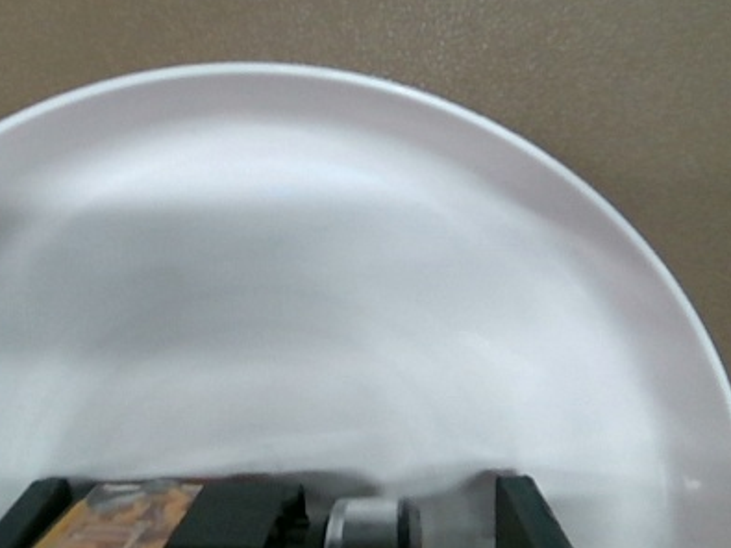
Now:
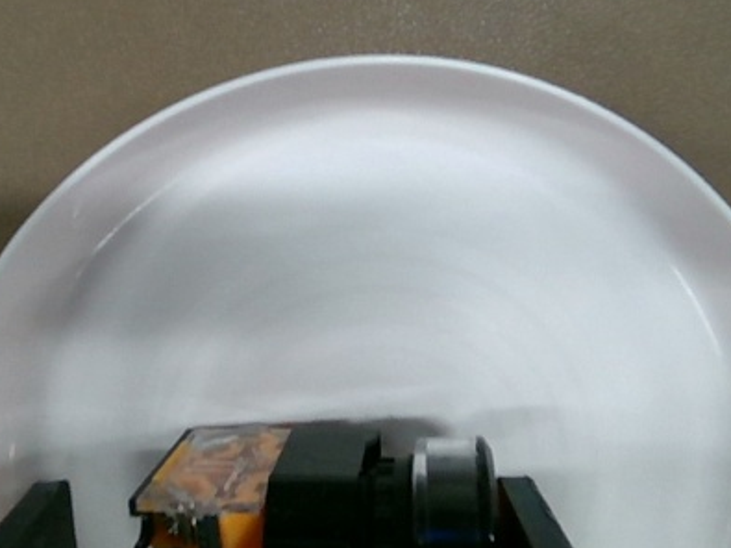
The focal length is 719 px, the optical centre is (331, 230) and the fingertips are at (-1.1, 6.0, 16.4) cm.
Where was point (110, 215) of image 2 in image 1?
out of view
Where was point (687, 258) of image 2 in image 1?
[610, 303]
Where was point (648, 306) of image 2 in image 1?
[570, 355]
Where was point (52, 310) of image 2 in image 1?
out of view
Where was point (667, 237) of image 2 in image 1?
[588, 280]
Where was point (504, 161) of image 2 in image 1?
[408, 188]
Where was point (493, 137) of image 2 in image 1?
[395, 160]
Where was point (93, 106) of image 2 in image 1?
out of view
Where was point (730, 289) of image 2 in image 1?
[655, 340]
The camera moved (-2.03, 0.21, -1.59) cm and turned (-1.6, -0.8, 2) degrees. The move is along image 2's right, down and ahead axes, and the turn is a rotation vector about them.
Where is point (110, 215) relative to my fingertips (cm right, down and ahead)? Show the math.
Same point in image 1: out of view, so can't triangulate
Depth: about 14.7 cm
Right of the camera = (x - centre x) * depth / focal length = (110 - 331) * 14.7 / 719 = -4.5 cm
Down from the camera = (y - centre y) * depth / focal length = (215 - 230) * 14.7 / 719 = -0.3 cm
From the fingertips = (right, down, depth) - fingertips = (-4.5, -0.3, 14.7) - (-1.1, 6.0, 16.4) = (-3.4, -6.3, -1.7) cm
Between the fingers? no
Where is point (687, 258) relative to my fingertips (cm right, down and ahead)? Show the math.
Same point in image 1: (610, 303)
Lens distortion: small
Without the rotation = (610, 303) rotated by (1.6, 0.8, -2) degrees = (623, 273)
Disparity in x = 623 - 687 = -64 px
Pixels from centre = 623 - 331 = 292 px
Depth = (focal length * move right - pixels from centre * move ahead) / disparity = (719 * (-2.03) - 292 * (-1.59)) / (-64) = (-1459.57 - (-464.28)) / (-64) = -995.29 / (-64) = 15.6 cm
Right of the camera = (x - centre x) * depth / focal length = (687 - 331) * 15.6 / 719 = 7.7 cm
Down from the camera = (y - centre y) * depth / focal length = (258 - 230) * 15.6 / 719 = 0.6 cm
From the fingertips = (right, down, depth) - fingertips = (7.7, 0.6, 15.6) - (-1.1, 6.0, 16.4) = (8.8, -5.4, -0.8) cm
Between the fingers? no
